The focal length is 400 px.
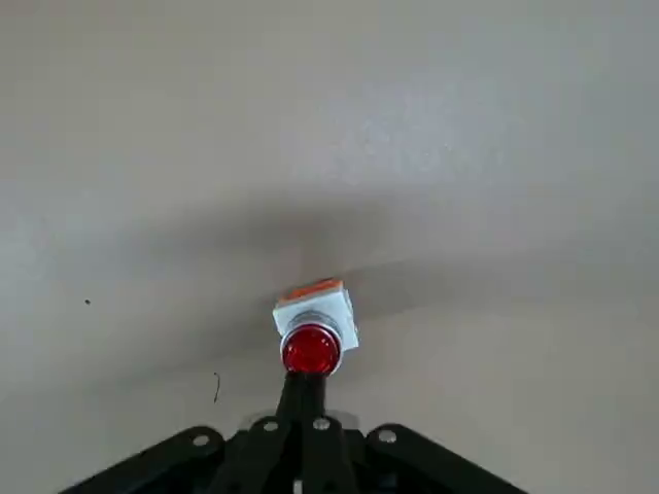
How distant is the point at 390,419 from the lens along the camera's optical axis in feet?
0.83

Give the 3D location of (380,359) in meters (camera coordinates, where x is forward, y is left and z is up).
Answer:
(0.248, -0.031, -0.069)

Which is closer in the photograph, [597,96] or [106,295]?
[597,96]

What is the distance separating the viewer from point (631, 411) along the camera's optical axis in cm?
24.7

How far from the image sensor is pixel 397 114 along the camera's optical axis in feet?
0.74

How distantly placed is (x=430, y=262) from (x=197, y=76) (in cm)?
17.2

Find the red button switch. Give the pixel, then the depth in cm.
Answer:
[311, 349], 16.7 cm

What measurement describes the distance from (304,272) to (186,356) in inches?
3.68

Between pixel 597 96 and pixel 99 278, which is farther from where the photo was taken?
pixel 99 278

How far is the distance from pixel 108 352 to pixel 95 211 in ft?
0.30

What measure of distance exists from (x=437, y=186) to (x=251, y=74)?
123 mm

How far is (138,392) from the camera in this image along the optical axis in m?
0.26

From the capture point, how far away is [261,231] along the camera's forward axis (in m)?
0.24

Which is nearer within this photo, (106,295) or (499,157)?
(499,157)

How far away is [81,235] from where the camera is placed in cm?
24.2

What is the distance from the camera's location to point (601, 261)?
233 mm

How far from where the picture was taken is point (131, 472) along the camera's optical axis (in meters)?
0.09

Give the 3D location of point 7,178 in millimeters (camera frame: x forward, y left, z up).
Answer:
(238, 194, 42)
